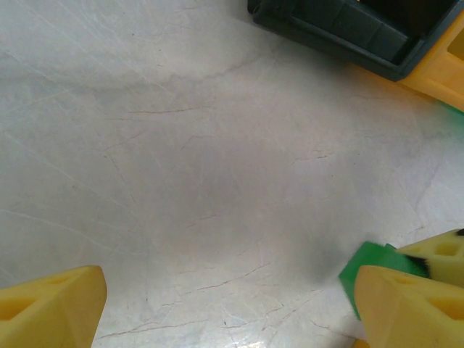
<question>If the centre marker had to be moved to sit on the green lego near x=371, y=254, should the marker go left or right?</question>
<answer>right</answer>
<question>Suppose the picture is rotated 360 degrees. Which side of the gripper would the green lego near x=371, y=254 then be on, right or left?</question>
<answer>right</answer>
